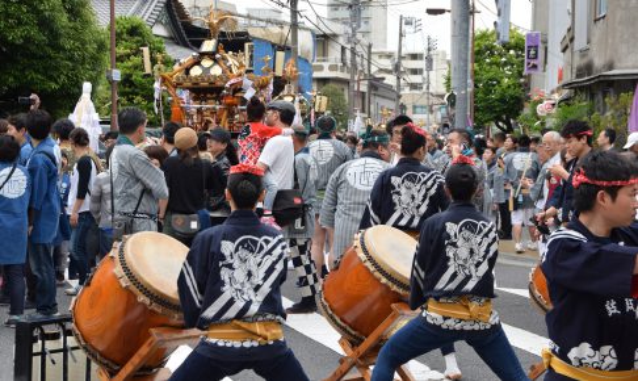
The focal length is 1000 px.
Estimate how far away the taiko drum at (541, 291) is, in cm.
661.7
